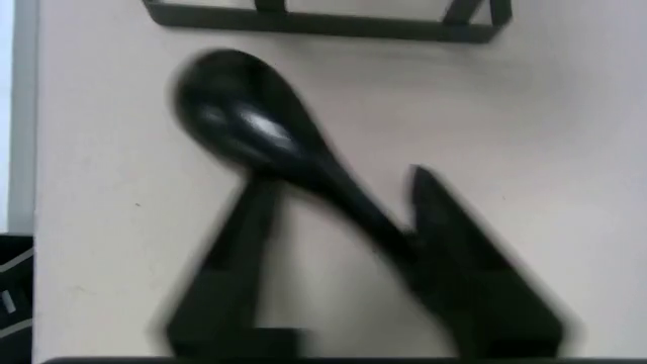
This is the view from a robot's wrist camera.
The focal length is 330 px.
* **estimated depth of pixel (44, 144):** 12.4 cm
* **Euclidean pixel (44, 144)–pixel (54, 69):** 3.0 cm
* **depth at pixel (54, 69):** 12.7 cm
